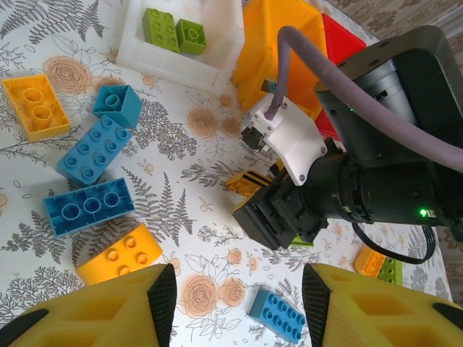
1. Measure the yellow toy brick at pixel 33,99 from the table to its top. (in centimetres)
2.3
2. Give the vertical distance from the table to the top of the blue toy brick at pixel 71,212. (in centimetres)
2.6
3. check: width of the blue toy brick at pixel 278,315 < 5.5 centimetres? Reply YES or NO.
YES
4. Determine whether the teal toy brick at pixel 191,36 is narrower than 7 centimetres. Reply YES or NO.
YES
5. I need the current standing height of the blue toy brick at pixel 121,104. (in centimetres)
3.1
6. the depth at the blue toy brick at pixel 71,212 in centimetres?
22.1
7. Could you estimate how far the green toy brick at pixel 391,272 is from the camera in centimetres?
44.9
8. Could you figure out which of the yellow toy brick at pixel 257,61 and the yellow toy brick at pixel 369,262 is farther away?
yellow toy brick at pixel 369,262
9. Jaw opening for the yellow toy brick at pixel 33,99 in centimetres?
3.3
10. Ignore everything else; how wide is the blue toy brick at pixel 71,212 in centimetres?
3.1
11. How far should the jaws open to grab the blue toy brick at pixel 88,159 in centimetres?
3.1
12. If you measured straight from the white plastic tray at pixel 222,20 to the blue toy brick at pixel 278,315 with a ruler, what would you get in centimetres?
34.8
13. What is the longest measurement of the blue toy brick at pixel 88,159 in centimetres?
6.4
